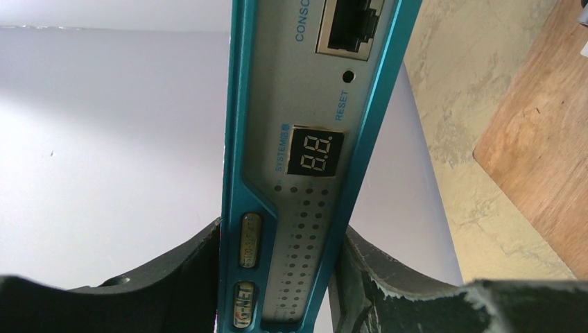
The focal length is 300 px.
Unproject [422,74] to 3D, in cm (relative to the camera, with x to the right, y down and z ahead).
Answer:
(24.4, -18.5, 58.1)

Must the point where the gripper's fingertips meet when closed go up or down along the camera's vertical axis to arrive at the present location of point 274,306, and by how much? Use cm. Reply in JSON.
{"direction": "down", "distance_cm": 3.1}

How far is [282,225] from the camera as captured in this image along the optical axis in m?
0.097

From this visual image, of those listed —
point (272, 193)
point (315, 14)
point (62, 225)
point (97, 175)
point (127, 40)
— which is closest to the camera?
point (315, 14)

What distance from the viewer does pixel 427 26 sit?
1.835 feet

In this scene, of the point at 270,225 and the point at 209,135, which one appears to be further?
the point at 209,135

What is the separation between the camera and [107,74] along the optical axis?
56.9cm

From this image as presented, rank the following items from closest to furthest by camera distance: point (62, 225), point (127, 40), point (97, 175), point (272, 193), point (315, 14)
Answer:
1. point (315, 14)
2. point (272, 193)
3. point (62, 225)
4. point (97, 175)
5. point (127, 40)

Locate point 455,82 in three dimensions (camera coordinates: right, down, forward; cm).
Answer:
(25.6, -14.1, 48.3)

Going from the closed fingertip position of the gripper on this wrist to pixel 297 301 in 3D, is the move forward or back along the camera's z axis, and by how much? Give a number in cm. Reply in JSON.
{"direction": "back", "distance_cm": 2.9}

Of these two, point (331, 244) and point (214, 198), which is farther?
point (214, 198)

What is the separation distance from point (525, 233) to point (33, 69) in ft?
2.755

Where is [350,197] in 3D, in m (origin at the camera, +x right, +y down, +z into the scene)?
(0.016, 0.009, 0.093)

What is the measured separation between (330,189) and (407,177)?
20.43 inches

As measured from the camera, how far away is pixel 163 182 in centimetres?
50.8

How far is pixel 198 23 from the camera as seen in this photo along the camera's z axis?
0.617 meters

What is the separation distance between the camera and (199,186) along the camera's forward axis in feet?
1.683

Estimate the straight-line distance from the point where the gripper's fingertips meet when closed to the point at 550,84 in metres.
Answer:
0.340

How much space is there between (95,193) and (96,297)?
53.8 centimetres

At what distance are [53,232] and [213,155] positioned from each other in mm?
269

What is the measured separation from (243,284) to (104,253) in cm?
45.2

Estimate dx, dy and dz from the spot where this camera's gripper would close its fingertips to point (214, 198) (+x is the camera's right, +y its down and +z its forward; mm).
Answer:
(-135, 27, 361)

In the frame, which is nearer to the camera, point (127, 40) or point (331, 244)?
point (331, 244)

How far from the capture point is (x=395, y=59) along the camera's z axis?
0.072 meters

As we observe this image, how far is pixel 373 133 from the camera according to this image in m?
0.083

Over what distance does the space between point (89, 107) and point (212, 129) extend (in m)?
0.227

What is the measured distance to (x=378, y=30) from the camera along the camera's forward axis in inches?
2.72
